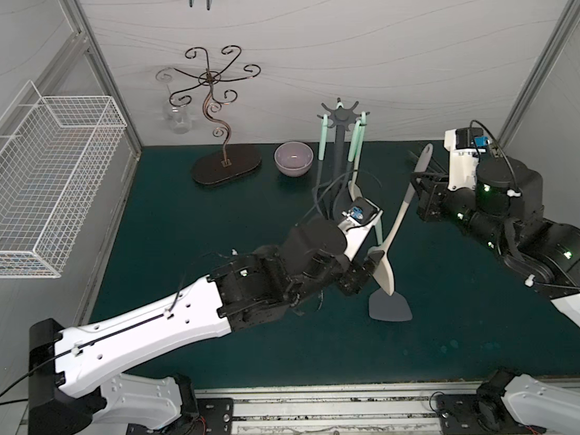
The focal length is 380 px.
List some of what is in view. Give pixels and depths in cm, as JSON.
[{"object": "aluminium base rail", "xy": [292, 414], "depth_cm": 76.1}, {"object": "copper spiral mug tree stand", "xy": [223, 169], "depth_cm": 114.8}, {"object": "glass on mug tree", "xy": [176, 114], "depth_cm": 101.4}]
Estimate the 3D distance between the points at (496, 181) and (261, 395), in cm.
63.4
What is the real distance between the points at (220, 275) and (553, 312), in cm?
40.3
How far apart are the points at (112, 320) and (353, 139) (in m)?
0.500
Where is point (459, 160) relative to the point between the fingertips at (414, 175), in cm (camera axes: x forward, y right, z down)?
-10.2, 3.7, -2.2
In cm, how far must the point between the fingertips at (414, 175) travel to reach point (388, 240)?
13.8
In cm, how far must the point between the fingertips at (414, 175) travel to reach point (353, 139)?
14.3
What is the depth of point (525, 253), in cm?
45.3
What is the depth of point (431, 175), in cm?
59.4
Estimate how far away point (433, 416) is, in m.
0.762
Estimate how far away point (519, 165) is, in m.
0.464
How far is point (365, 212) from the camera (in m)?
0.537
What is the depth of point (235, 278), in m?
0.468
